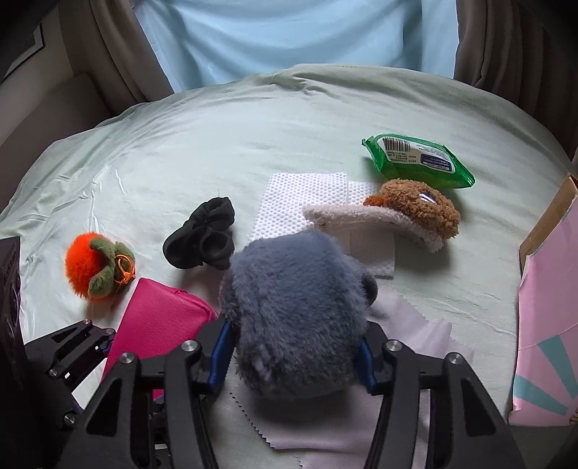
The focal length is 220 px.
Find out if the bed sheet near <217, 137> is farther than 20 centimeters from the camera yes
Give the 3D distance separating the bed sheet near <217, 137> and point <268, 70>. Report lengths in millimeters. I'd say 580 millimeters.
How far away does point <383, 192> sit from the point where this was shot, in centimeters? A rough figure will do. Around 14 centimeters.
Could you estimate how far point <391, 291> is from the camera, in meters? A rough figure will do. The depth is 0.13 meters.
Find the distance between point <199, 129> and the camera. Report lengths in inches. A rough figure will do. Around 13 inches.
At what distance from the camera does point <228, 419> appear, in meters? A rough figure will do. It's roughly 0.10 meters from the lens.
